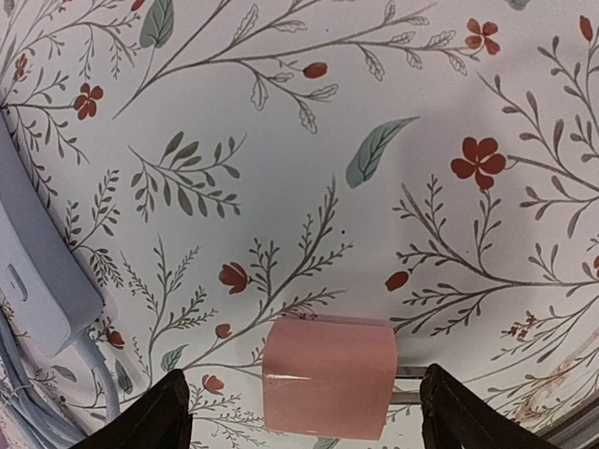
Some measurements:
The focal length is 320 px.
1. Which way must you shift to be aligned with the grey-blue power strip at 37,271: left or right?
left
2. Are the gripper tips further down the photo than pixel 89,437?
no
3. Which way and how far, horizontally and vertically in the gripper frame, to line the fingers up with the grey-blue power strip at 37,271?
left 116 mm / up 23 mm
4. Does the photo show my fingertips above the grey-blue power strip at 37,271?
no
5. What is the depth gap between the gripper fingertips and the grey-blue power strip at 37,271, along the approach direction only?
25 mm
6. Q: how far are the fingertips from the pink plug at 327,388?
7 mm
